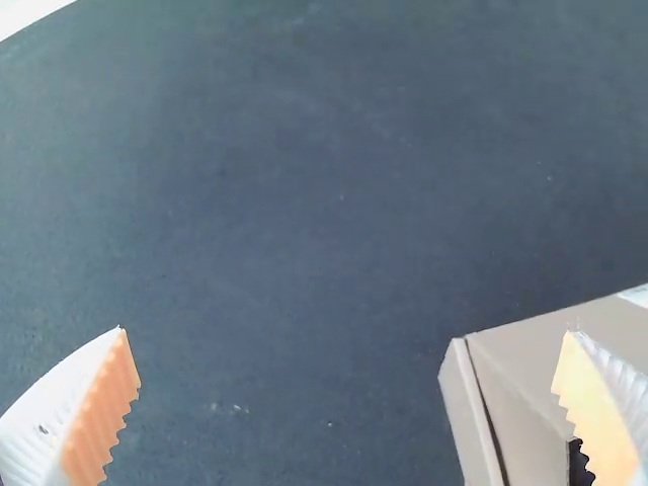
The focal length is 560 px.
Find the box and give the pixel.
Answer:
(516,395)

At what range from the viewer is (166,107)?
1.634 feet

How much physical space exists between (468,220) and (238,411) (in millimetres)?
219

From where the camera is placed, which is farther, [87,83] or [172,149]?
[87,83]

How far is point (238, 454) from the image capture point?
0.343m

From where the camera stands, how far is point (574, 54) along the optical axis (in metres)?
0.505

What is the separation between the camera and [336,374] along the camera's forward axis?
14.43 inches

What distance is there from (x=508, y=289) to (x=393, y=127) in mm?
172

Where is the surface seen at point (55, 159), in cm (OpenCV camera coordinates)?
(-29.5, -9.4, 48.2)

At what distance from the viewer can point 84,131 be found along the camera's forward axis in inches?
19.49

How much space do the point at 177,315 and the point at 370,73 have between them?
279 mm

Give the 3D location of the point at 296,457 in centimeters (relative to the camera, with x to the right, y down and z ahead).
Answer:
(-3.4, 13.2, 34.0)

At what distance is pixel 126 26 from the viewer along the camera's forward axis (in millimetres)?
579

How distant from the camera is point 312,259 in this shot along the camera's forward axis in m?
0.409

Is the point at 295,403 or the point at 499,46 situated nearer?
the point at 295,403

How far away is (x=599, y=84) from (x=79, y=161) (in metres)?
0.517

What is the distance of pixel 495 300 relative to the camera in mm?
384

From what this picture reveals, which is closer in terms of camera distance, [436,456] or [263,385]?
[436,456]
